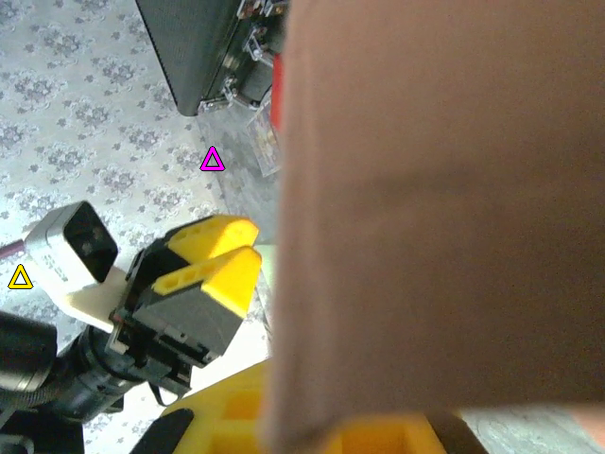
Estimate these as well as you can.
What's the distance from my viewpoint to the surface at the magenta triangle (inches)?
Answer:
It's roughly 25.9 in from the lens.
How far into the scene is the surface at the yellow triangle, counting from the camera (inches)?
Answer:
About 23.8 in.
